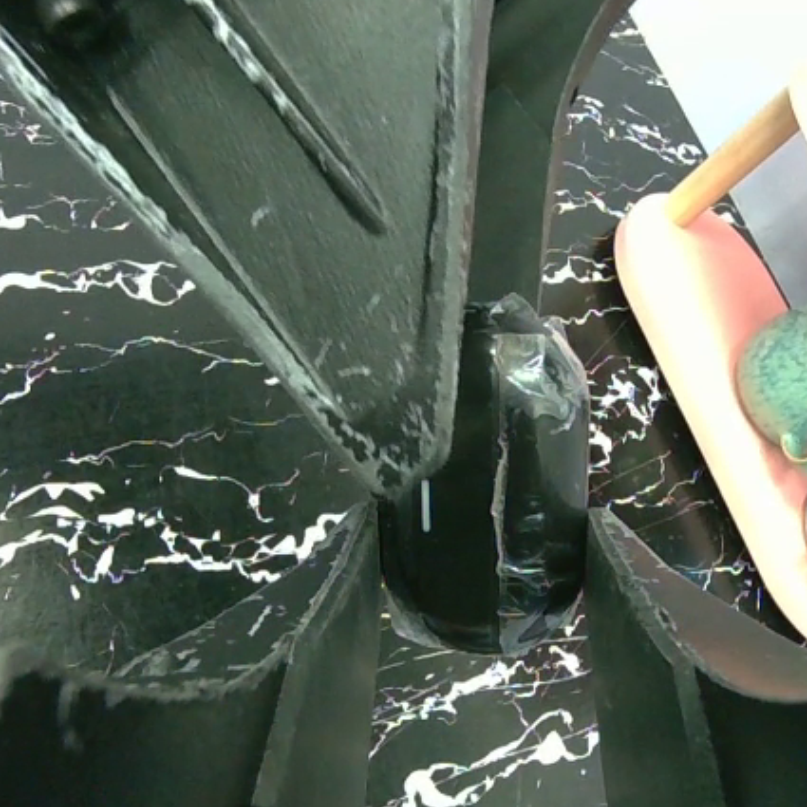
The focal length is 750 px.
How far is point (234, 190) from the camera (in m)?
0.097
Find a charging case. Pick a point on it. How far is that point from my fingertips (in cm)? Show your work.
Where the fingertips would meet: pixel (484, 521), depth ~ 14.9 cm
Charging case: pixel (515, 452), depth ~ 12.4 cm
Forward = object depth - fingertip depth = 12.4 - 14.9 = -2.5 cm
Right of the fingertips ~ 0.5 cm
Down from the fingertips ~ -1.5 cm
Distance = sqrt(forward**2 + right**2 + down**2) = sqrt((-2.5)**2 + 0.5**2 + (-1.5)**2) = 3.0 cm
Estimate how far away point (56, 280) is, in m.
0.355
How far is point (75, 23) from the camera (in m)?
0.092
